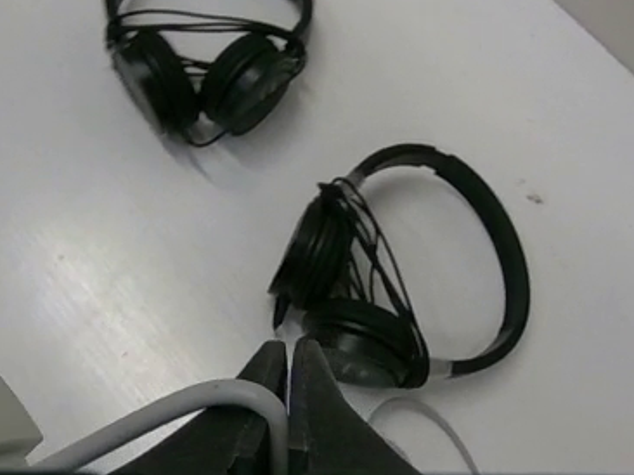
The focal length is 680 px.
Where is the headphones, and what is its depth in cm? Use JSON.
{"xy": [238, 89], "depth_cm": 43.3}
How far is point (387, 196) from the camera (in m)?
0.478
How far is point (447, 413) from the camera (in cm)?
43.1
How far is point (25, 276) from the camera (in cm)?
43.5
